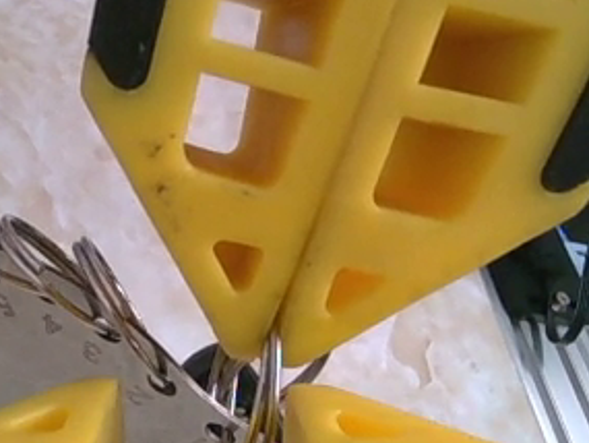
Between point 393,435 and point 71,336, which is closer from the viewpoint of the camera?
point 393,435

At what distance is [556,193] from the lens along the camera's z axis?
0.275 ft

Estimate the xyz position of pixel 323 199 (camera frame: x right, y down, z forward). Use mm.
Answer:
(3, -2, 82)

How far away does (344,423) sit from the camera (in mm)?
85

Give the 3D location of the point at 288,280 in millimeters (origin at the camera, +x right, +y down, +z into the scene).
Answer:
(-1, 6, 86)

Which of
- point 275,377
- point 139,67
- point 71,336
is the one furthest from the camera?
point 71,336

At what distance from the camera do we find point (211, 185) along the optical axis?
79 mm

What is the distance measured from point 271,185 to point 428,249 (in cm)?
1.8

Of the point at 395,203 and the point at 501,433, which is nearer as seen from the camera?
the point at 395,203

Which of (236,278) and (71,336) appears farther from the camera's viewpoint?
(71,336)

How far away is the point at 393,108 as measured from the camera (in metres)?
0.077

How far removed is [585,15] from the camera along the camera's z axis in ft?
0.243

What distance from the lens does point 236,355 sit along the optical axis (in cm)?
9.1

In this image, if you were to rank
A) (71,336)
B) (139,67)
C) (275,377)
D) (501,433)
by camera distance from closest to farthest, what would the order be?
(139,67) < (275,377) < (71,336) < (501,433)

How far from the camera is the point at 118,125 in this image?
0.246 ft

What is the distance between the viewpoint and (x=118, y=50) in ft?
0.233

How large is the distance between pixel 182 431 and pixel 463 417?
1.254ft

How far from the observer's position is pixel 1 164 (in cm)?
42.2

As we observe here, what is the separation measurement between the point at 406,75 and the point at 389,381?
401mm

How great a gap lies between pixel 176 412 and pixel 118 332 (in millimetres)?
13

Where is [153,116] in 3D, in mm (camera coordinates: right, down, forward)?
(-13, -10, 75)

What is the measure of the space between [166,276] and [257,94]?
35.5cm
